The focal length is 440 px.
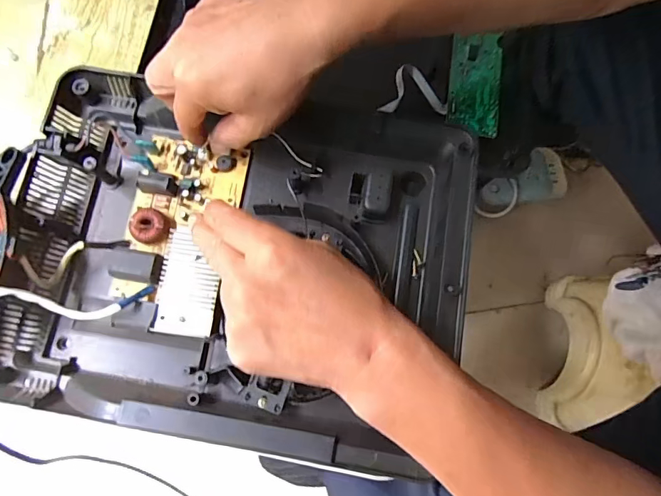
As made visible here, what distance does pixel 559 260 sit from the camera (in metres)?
1.003

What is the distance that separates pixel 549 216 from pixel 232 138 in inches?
34.08

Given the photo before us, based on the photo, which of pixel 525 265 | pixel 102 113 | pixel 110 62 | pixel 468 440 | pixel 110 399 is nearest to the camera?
pixel 468 440

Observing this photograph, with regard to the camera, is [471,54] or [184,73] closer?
[184,73]

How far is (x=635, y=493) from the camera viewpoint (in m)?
0.258

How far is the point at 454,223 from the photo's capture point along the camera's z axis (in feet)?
1.175

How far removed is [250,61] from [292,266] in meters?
0.134

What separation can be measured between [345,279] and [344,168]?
0.156 meters

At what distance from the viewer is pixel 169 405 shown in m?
0.311

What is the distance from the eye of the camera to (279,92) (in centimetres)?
29.0

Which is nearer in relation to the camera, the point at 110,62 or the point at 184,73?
the point at 184,73

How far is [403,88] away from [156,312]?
0.276m

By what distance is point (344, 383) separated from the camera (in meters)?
0.252

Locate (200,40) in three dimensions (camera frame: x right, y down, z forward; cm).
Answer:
(-8.5, -13.4, 28.7)

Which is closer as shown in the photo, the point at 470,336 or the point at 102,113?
the point at 102,113

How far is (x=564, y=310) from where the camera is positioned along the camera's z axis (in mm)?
808

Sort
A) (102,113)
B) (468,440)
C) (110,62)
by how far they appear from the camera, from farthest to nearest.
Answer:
(110,62) > (102,113) > (468,440)

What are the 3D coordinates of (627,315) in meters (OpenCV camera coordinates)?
(0.414, 0.095, 0.633)

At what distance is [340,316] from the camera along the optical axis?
24.1 centimetres

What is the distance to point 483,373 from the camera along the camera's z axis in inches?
33.11

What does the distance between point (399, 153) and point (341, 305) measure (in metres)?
0.190

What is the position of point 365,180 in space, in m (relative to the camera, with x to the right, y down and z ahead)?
(0.028, -0.055, 0.365)

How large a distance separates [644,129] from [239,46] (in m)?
0.416
